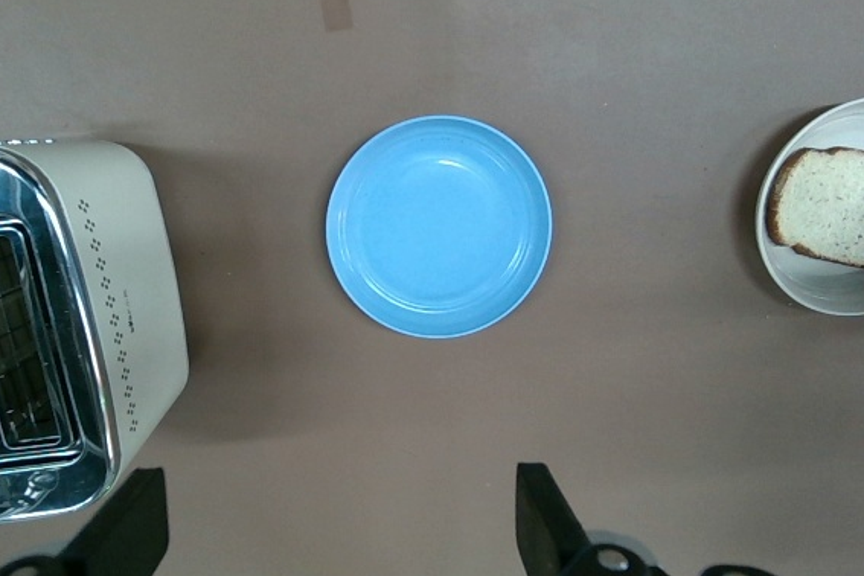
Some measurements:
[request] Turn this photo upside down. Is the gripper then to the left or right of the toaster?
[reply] left
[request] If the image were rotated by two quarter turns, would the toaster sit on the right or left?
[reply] right
